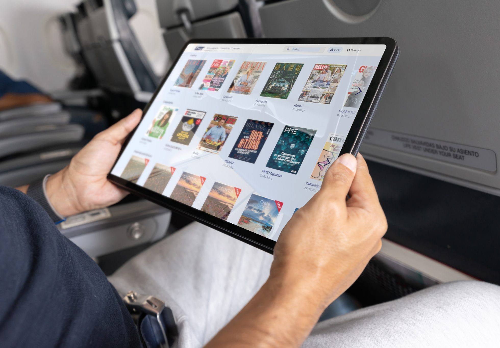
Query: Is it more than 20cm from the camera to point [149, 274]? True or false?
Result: True
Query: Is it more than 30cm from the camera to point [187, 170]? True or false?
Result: True
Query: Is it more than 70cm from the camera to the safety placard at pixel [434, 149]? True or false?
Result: False
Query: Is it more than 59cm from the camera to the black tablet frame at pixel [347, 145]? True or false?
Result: False
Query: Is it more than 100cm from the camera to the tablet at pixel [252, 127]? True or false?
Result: False
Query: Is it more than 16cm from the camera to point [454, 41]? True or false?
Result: True
